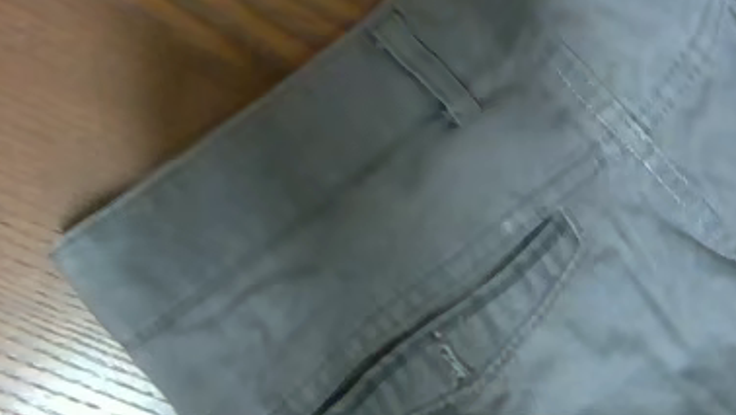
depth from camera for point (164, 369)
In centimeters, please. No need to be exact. around 21 cm
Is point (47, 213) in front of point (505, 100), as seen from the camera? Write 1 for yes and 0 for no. 1
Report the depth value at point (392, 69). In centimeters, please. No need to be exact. around 23 cm
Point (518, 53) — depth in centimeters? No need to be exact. around 25 cm
